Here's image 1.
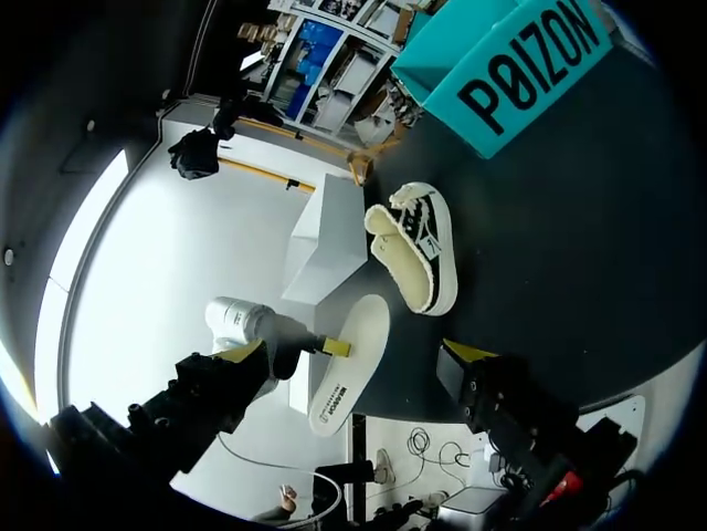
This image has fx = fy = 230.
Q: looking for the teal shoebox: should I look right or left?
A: Right.
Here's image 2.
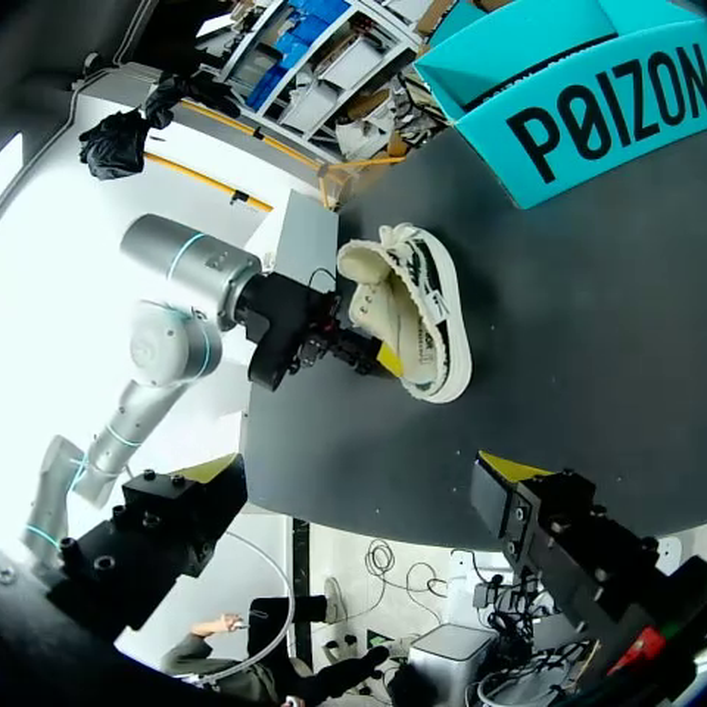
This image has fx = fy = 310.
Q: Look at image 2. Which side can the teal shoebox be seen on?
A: Right.
